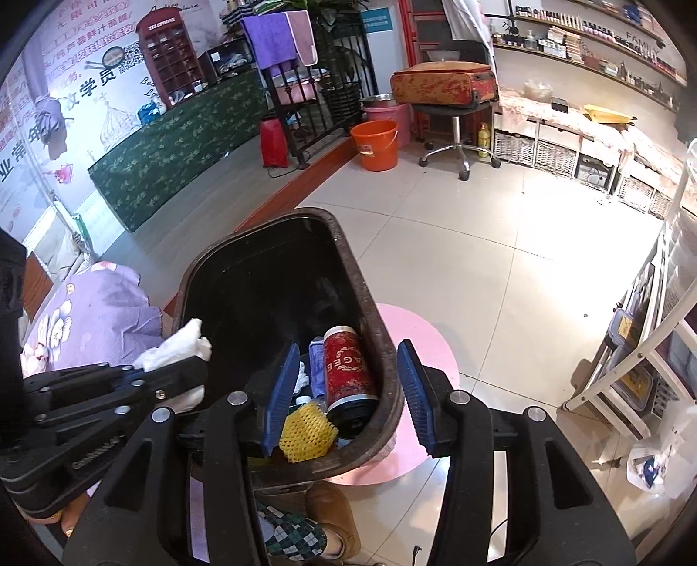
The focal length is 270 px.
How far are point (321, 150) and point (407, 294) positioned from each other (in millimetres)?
1172

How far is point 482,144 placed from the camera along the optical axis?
138.0 cm

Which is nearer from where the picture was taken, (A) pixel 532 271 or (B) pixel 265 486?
(B) pixel 265 486

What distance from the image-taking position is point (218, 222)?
1327 millimetres

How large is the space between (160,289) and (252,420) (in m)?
1.374

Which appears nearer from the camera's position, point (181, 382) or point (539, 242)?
point (181, 382)

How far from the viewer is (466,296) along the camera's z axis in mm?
869

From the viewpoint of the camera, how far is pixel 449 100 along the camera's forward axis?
40.13 inches

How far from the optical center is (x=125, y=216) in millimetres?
1623

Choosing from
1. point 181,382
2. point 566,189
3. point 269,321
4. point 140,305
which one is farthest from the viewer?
point 566,189

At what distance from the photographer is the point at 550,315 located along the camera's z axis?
0.733 metres

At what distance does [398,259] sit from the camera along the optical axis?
104.3 cm

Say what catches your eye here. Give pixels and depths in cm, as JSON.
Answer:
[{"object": "red can", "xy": [351, 370], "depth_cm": 36.6}]

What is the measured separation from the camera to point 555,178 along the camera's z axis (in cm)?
119.0

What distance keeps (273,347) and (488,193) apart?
1.264m

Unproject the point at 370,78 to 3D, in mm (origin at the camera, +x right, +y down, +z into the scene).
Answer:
(156, -1632, 1694)

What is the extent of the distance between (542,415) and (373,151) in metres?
1.599

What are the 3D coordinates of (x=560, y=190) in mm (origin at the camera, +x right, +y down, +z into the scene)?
(1193, -519, 1113)
